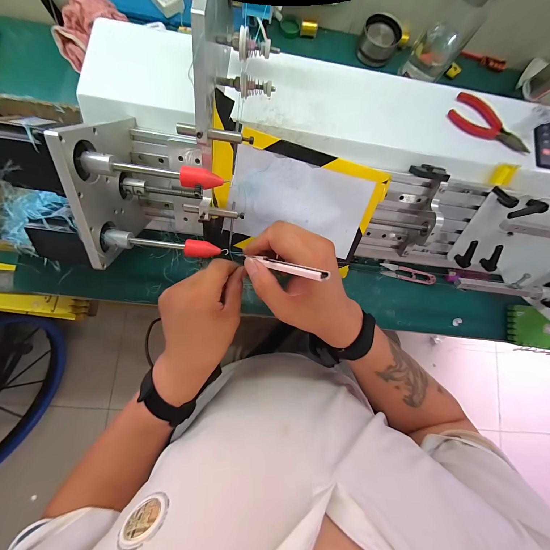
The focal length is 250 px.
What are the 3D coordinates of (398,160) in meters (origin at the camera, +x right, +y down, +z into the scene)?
(0.172, -0.159, 0.341)

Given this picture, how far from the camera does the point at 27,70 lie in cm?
56.7

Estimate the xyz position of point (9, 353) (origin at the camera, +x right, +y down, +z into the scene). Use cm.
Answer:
(-96.1, 28.4, 88.6)

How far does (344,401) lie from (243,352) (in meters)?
0.262

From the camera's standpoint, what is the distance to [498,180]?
340 millimetres

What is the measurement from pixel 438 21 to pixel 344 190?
392mm

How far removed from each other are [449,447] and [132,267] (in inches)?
19.73

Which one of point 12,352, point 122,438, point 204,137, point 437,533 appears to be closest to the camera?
point 437,533

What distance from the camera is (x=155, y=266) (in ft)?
1.334

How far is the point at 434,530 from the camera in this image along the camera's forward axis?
0.164 meters

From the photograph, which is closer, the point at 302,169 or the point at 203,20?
the point at 203,20

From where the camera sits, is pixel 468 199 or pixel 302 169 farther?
pixel 468 199

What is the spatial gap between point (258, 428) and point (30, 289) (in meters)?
0.425

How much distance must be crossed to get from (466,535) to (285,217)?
0.321 meters

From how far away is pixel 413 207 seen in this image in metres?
0.359

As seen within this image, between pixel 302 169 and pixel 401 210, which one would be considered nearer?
pixel 302 169

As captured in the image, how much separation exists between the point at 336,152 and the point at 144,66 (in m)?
0.282

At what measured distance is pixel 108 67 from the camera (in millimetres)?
308

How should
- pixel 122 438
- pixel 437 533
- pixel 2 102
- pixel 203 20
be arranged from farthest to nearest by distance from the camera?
1. pixel 2 102
2. pixel 122 438
3. pixel 203 20
4. pixel 437 533

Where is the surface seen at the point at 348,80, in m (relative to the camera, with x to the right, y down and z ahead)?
(0.098, -0.257, 0.324)

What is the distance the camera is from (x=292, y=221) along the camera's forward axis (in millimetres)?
329

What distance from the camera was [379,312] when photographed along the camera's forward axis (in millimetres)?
432

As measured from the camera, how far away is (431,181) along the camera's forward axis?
33.8 centimetres
